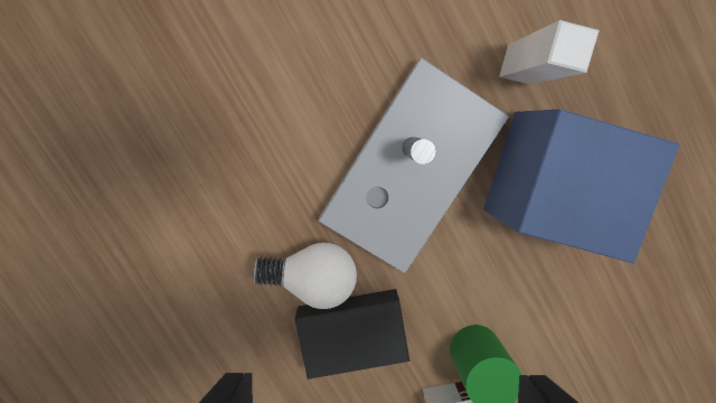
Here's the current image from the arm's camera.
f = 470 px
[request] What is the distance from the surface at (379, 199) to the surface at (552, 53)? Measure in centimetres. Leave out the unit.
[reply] 9.7
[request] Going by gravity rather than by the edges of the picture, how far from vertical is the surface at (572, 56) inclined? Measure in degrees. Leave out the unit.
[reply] 90
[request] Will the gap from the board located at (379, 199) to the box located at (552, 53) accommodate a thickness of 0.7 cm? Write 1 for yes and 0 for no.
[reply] 1
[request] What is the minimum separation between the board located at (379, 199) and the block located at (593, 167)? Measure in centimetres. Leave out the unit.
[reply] 0.6
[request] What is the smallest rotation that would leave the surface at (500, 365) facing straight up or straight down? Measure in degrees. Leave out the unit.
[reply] 0
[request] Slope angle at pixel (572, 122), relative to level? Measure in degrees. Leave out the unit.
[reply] 0
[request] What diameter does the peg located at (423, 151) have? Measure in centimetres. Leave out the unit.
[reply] 1.0
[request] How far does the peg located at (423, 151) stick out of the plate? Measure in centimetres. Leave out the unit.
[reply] 3.1
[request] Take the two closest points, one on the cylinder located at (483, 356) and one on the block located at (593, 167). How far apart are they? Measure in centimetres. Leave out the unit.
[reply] 5.9
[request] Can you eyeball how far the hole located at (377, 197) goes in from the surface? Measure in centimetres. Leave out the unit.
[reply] 0.5
